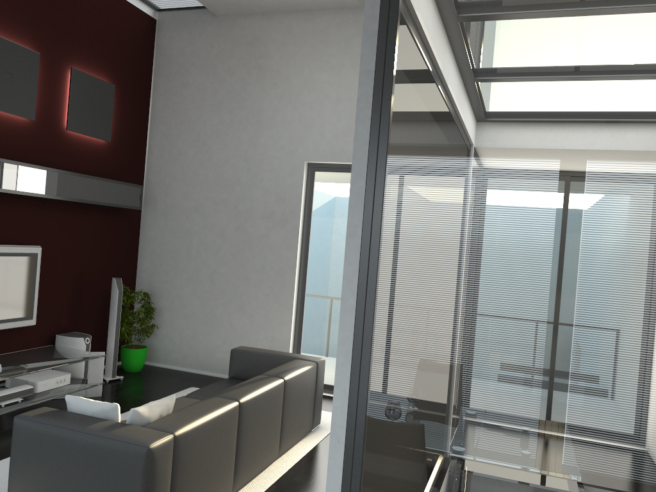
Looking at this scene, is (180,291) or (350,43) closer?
(350,43)

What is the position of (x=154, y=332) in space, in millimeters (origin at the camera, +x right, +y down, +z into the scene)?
(-2245, 1117, 7362)

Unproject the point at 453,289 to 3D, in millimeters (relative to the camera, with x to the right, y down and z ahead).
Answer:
(369, 128, 1676)

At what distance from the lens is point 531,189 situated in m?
1.61

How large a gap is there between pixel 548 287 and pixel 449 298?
10.9 inches

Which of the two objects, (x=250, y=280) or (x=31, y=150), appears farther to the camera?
(x=250, y=280)

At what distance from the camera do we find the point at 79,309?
655cm

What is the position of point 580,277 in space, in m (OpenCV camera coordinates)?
(0.70, 0.09, 1.56)

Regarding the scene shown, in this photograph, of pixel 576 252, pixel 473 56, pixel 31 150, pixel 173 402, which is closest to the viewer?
pixel 576 252

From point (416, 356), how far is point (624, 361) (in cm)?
56

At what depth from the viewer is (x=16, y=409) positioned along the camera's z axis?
191 inches

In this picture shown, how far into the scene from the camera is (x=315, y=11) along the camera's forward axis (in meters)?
6.73

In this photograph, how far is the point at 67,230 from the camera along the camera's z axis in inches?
248

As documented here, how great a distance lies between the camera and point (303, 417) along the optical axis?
16.2 ft

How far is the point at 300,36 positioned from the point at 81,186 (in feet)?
10.0

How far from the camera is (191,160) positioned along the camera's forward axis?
23.7 ft

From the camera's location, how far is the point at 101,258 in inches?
269

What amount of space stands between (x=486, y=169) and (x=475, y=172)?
0.10 ft

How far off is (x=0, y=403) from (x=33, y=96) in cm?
295

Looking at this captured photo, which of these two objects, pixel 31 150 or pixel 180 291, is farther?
pixel 180 291

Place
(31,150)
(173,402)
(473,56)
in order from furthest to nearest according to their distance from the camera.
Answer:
(31,150), (173,402), (473,56)

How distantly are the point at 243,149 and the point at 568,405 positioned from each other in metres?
5.93

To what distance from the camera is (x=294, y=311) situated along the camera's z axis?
22.2 feet
